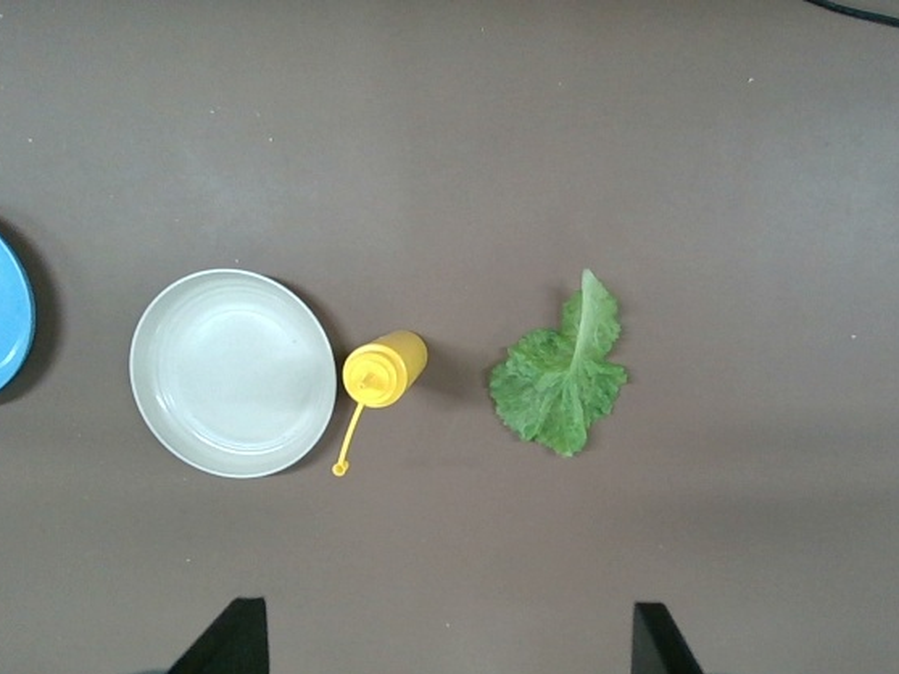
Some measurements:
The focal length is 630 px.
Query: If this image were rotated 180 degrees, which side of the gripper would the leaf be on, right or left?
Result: left
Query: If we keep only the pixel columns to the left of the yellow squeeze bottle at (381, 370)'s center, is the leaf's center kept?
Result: no
